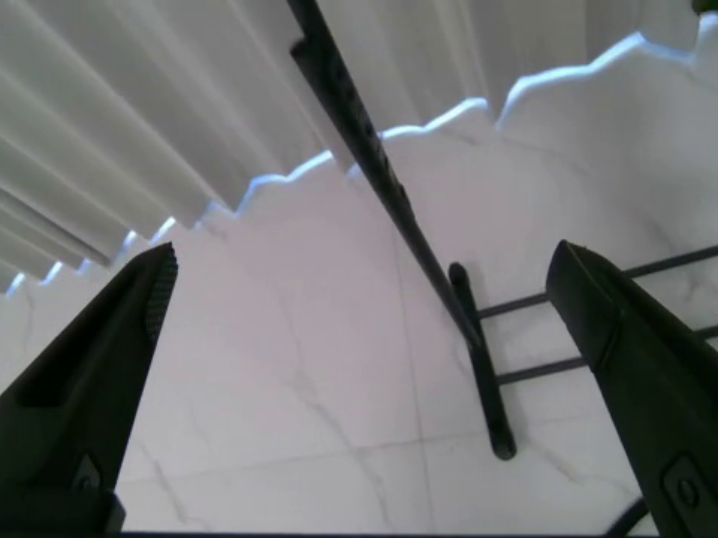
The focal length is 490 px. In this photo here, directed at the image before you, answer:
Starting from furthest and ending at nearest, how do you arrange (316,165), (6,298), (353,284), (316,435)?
1. (6,298)
2. (316,165)
3. (353,284)
4. (316,435)

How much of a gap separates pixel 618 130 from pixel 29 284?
193.3 centimetres

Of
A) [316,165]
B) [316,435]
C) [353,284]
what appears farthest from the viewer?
[316,165]

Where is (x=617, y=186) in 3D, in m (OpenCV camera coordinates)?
(0.533, -0.173, 1.043)

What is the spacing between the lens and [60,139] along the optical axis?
3.981ft

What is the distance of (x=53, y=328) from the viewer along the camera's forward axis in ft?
5.007

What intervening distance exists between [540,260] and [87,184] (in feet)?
4.014

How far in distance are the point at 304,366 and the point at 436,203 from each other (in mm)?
502

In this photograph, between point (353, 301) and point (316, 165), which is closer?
point (353, 301)

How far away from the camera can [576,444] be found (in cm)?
83.7

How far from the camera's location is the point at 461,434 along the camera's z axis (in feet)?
2.995

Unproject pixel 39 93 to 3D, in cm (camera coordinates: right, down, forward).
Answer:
(-76.1, -42.0, 109.2)

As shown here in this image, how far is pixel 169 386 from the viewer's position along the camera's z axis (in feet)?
4.035

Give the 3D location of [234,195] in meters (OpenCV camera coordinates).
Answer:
(-0.379, -0.224, 1.445)

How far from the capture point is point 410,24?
1.098 metres

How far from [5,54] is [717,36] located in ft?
5.189

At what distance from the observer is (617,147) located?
1.089m

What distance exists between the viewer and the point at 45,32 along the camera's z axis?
0.984m

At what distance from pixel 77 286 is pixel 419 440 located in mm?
1301

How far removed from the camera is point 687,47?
1.121m

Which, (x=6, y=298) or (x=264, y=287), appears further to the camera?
(x=6, y=298)

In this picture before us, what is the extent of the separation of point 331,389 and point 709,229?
78.9 cm

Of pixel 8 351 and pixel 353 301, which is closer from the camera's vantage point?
pixel 353 301
